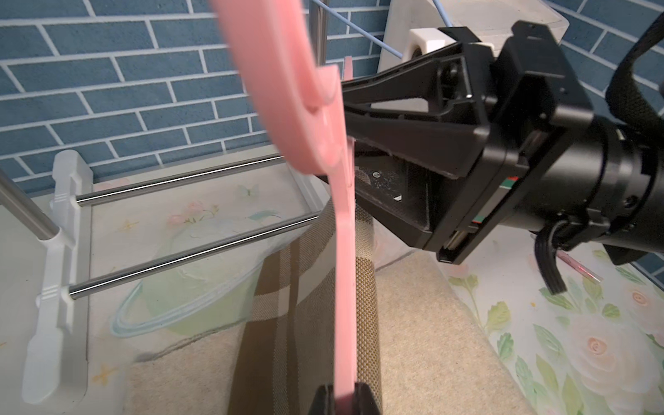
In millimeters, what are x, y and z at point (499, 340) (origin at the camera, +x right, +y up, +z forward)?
(243, -181, 381)

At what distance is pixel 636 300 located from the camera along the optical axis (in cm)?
44.1

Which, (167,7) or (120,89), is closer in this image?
(167,7)

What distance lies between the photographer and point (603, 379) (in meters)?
0.35

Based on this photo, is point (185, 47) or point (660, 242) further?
point (185, 47)

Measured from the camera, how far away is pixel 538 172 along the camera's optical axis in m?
0.11

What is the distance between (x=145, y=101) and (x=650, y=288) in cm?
92.7

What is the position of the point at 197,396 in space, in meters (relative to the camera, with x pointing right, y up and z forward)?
(-0.147, -0.193, 0.296)

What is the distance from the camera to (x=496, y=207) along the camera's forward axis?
4.85 inches

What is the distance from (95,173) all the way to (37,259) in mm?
178

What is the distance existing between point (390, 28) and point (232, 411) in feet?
1.95

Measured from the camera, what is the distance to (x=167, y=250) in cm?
43.2

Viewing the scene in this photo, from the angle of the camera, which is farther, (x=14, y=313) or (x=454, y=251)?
(x=14, y=313)

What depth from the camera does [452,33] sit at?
0.17 m

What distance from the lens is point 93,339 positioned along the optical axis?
34.3cm

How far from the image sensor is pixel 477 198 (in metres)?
0.12

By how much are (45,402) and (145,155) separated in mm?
396

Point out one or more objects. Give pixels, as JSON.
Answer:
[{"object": "pink hanger", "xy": [344, 266]}]
